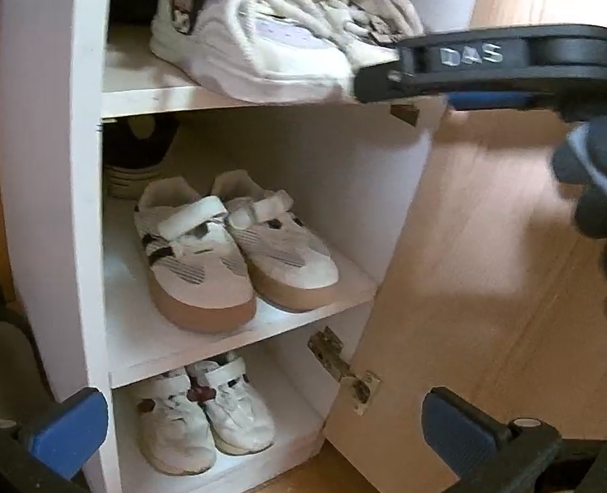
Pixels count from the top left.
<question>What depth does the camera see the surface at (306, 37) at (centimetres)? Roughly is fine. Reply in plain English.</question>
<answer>The camera sees the surface at (306, 37) at a depth of 23cm.</answer>
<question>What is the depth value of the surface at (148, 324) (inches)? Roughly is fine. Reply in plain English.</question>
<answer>Looking through the camera, the surface at (148, 324) is about 14in away.</answer>
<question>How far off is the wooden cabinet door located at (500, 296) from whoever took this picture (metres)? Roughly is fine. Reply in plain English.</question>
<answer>The wooden cabinet door located at (500, 296) appears at a camera distance of 0.36m.</answer>
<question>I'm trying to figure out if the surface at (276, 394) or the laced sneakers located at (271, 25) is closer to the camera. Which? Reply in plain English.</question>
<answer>Of the surface at (276, 394) and the laced sneakers located at (271, 25), the one in front from the camera's view is the laced sneakers located at (271, 25).</answer>
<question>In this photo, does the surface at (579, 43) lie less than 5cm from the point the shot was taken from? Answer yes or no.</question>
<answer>no</answer>
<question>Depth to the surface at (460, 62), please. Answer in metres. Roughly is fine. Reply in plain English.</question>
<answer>Along the camera's viewing axis, the surface at (460, 62) is 0.16m out.</answer>
